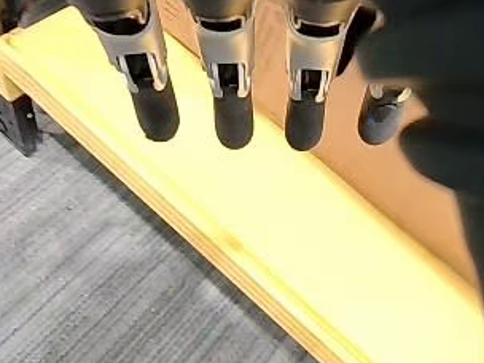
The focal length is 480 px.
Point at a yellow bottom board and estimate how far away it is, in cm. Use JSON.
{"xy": [352, 287], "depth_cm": 46.9}
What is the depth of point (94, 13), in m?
0.110
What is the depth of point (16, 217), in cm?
59.7
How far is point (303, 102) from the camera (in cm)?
17.1
